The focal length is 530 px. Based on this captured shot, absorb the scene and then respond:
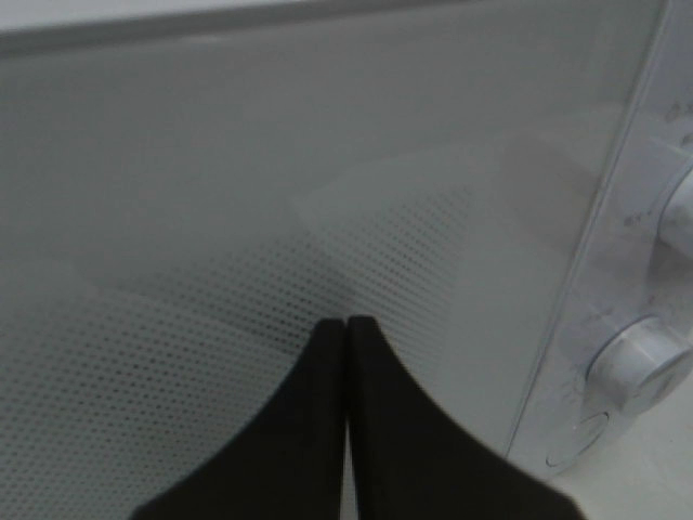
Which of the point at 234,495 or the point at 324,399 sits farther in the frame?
the point at 324,399

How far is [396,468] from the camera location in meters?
0.065

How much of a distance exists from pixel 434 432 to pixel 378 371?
0.020m

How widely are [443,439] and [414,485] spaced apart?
0.043 feet

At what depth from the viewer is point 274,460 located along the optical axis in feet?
0.223

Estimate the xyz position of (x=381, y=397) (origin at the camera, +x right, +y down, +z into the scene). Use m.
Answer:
(0.006, 0.025, 0.084)

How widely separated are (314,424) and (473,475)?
0.024m

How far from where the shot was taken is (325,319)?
0.388 ft

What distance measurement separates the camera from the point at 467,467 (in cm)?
6.5

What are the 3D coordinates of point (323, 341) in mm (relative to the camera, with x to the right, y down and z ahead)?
(-4, 20, 104)

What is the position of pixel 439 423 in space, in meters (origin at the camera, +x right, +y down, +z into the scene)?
(0.014, 0.027, 0.077)

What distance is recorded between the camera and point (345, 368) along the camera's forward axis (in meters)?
0.101

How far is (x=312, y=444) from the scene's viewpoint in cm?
7.2

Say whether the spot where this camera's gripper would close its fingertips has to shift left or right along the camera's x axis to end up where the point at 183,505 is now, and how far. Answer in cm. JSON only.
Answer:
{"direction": "left", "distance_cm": 1.7}

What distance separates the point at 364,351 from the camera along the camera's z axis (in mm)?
99

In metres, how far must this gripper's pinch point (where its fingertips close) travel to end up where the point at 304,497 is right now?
0.062

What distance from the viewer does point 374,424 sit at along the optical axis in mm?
77

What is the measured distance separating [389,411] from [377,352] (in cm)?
1.9

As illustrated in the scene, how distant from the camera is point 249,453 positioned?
0.070m

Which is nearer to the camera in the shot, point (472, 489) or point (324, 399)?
point (472, 489)

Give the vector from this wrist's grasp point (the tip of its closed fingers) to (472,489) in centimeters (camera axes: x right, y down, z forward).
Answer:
(1.4, -0.4, -6.1)
